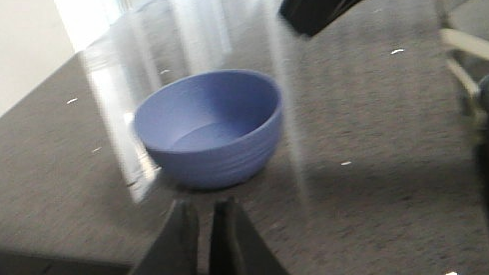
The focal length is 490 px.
> Determine if the end effector, advanced 80 cm along its pointing direction, would still be short of the lighter blue bowl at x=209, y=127.
no
> Which way, and how far, should the hand shift sideways to be centered on the lighter blue bowl?
Maybe 0.8 cm to the right.
